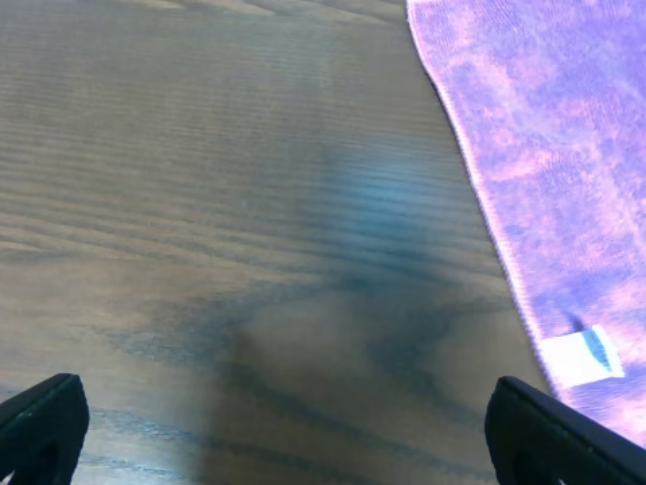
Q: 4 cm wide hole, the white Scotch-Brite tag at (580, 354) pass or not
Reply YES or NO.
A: YES
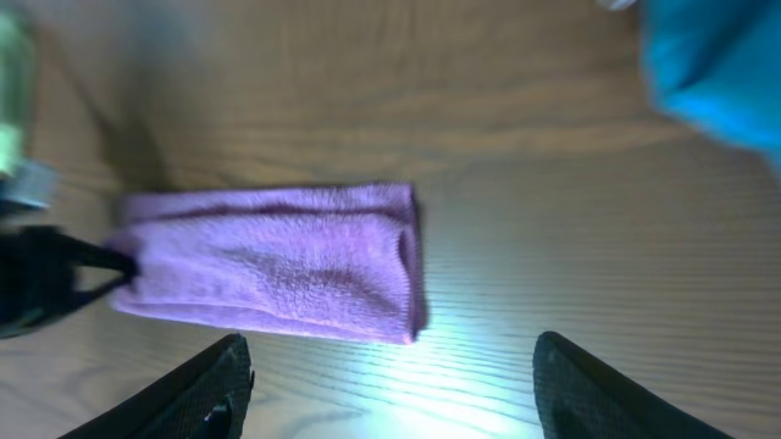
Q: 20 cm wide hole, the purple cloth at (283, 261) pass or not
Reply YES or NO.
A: YES
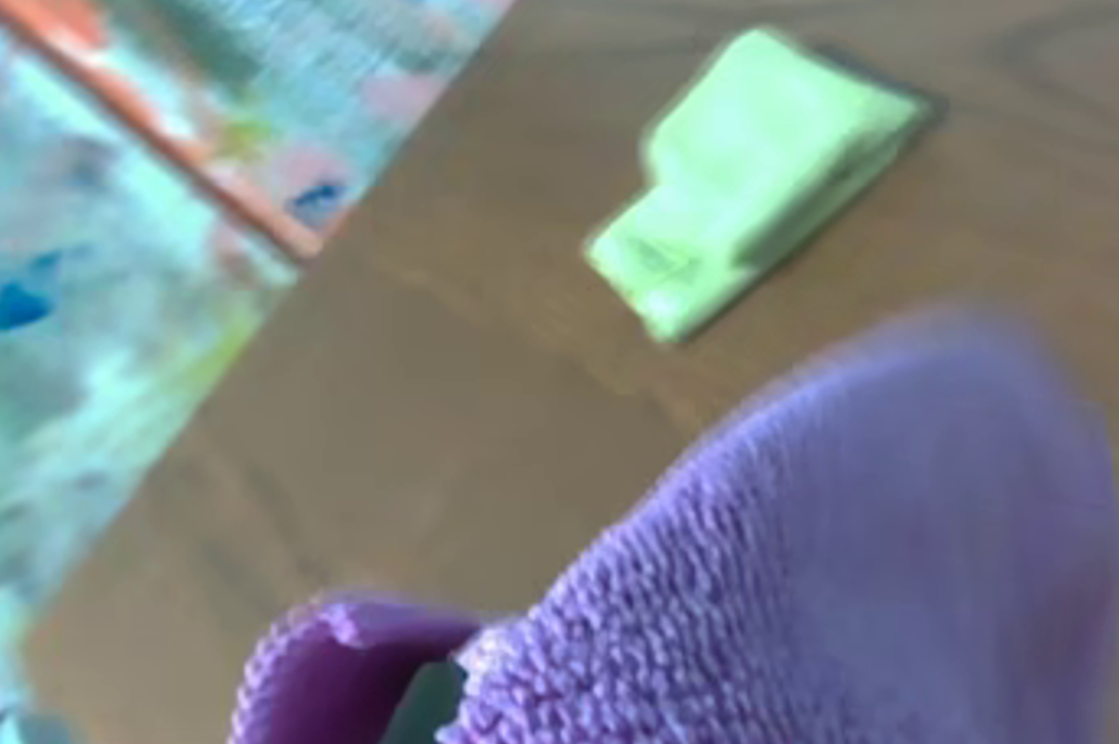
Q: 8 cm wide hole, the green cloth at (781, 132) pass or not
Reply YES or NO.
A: NO
